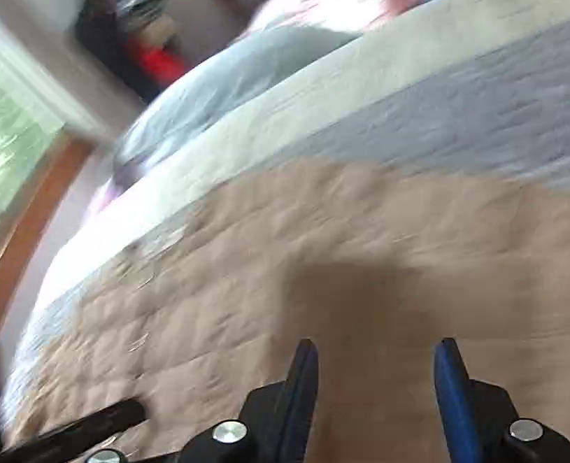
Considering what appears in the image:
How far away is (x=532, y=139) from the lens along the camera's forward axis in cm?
23.4

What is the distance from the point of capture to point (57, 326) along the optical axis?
2.171 feet

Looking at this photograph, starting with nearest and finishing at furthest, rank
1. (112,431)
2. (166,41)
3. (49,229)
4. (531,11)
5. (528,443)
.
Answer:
1. (528,443)
2. (112,431)
3. (531,11)
4. (49,229)
5. (166,41)

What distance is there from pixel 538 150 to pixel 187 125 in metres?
0.891

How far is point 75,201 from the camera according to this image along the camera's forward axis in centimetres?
196.6

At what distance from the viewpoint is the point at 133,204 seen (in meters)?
0.748

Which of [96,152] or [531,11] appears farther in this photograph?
[96,152]

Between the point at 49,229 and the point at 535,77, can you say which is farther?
the point at 49,229

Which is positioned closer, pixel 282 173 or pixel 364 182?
pixel 364 182

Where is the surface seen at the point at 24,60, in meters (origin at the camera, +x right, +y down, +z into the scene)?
(-1.354, -0.837, 1.754)

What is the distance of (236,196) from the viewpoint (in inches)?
14.98

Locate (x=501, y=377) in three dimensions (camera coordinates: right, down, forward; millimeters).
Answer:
(81, 57, 143)

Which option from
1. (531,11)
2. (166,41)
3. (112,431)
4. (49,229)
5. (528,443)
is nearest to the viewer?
(528,443)

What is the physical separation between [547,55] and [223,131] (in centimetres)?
47.3

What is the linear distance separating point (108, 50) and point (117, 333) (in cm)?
221.9

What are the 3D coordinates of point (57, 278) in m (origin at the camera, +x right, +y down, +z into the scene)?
(-0.528, 0.101, 0.883)

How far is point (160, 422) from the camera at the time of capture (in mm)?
271

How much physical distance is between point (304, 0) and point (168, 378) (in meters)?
2.192

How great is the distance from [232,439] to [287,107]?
1.616 ft

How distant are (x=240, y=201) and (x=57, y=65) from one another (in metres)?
2.036

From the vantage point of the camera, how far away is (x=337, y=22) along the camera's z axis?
1.633 meters

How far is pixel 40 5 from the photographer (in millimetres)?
1801

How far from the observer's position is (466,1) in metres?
0.396
